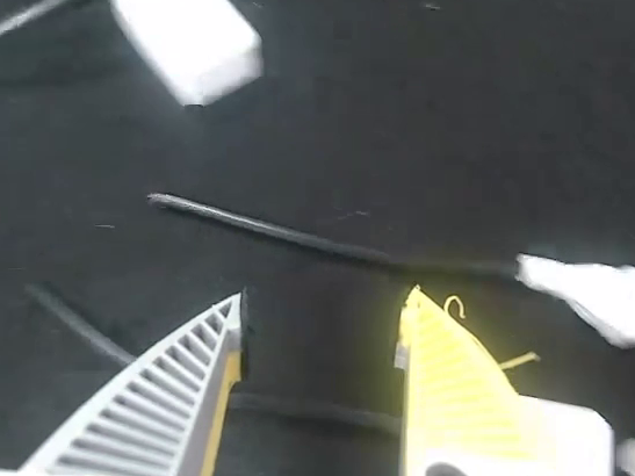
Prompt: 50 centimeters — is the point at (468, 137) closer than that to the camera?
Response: Yes

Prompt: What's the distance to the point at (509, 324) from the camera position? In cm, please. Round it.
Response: 19

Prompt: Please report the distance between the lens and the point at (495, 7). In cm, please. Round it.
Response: 24

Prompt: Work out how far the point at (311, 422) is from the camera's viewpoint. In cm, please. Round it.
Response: 17

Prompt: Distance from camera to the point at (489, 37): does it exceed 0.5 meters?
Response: No

